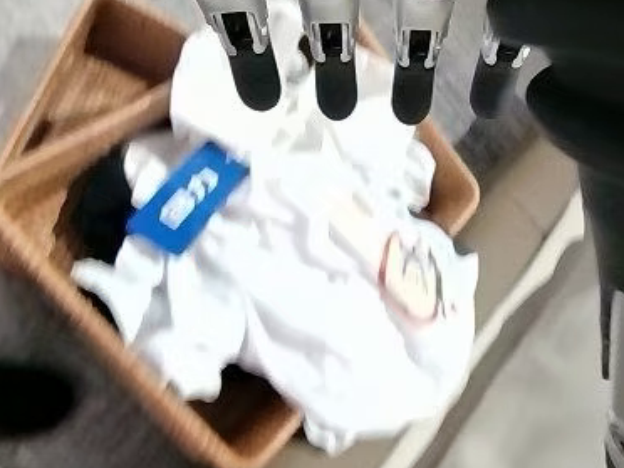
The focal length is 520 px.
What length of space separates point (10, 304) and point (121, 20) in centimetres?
32.7

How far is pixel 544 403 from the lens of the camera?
43.6 centimetres

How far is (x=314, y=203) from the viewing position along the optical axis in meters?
0.402

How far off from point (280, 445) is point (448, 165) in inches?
13.74

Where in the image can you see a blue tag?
(187, 197)

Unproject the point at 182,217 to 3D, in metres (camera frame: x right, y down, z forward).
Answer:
(-0.099, -0.013, 0.418)

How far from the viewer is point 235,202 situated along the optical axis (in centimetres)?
41.6

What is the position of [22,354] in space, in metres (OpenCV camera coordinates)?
(-0.295, 0.124, 0.580)

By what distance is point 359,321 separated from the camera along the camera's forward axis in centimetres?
39.5

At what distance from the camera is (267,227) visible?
404mm

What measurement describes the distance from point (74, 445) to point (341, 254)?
1.282 feet

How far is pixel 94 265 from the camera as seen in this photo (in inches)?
17.28

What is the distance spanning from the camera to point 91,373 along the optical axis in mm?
602

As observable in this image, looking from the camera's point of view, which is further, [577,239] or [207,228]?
[577,239]

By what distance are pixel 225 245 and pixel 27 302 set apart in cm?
30.0

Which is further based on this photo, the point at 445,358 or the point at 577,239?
the point at 577,239

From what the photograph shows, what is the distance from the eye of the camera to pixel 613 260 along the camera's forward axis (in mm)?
69

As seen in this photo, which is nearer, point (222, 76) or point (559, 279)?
point (222, 76)
